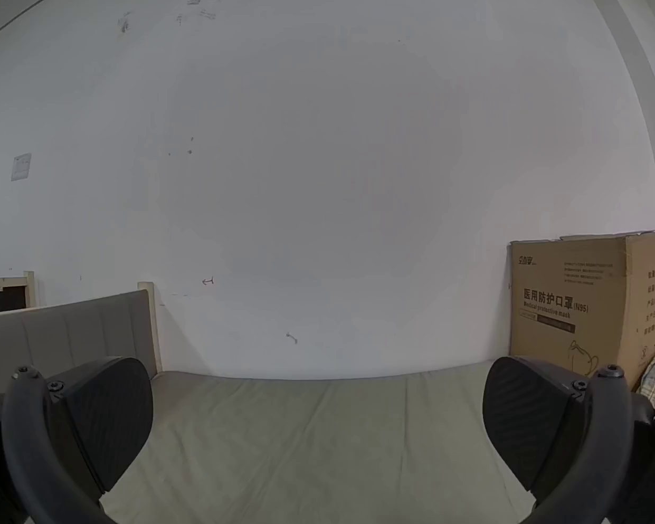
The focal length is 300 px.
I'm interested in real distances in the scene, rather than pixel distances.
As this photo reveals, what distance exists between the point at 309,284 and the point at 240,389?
44.1 centimetres

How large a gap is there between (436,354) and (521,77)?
3.676ft

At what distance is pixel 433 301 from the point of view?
102.9cm

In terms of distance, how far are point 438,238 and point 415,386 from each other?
53.3 centimetres

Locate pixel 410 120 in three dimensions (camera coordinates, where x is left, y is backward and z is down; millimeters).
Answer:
(-293, -934, -483)

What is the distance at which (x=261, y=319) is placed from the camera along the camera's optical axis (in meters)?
1.069

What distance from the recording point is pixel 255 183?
1.013 m

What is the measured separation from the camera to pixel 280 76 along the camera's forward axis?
957mm

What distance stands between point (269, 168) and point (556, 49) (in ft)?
4.394

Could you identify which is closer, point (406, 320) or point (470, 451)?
point (470, 451)

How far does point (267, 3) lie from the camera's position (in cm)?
92.3

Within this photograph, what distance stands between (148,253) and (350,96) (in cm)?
93.1

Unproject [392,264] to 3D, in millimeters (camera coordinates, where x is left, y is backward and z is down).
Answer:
(-221, -1016, 12)

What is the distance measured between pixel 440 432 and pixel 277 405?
1.603 ft

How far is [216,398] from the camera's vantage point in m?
0.882

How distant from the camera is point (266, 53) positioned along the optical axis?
0.950 meters

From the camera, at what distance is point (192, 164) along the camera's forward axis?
979 mm

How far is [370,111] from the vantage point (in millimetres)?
944

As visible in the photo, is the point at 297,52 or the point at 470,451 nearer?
the point at 470,451

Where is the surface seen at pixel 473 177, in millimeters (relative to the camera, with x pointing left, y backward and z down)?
(-515, -946, -280)

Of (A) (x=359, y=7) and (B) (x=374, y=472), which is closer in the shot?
(B) (x=374, y=472)
